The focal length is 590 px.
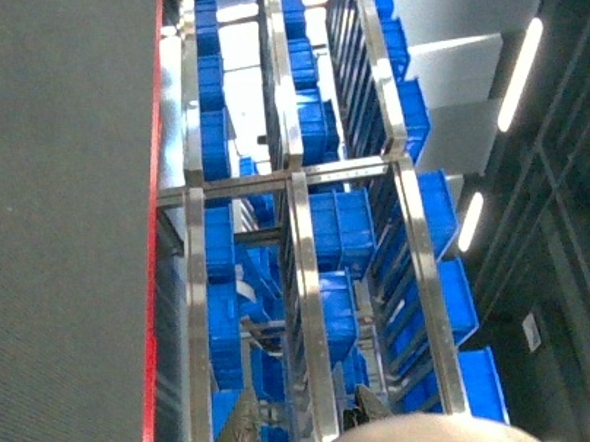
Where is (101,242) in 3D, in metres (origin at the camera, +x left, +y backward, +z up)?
(0.145, -0.429, -0.016)

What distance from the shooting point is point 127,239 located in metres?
0.493

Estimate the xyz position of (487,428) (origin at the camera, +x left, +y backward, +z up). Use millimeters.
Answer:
(-29, -90, -32)

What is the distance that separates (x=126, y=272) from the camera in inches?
18.65

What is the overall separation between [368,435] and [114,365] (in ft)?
1.190

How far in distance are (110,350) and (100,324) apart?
0.91 inches

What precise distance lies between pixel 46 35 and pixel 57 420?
25.2 cm

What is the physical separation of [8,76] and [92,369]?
18.9 centimetres

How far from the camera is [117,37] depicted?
0.564m

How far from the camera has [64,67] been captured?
417 mm

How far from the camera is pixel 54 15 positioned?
0.413 m

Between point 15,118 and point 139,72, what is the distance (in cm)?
30.6

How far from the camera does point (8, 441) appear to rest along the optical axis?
10.29 inches

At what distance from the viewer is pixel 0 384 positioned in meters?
0.263

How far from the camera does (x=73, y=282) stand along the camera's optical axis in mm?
367

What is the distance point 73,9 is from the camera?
455 mm

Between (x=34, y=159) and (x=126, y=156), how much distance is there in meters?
0.189

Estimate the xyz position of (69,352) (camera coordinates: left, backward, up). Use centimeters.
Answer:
(13.8, -34.2, -8.0)
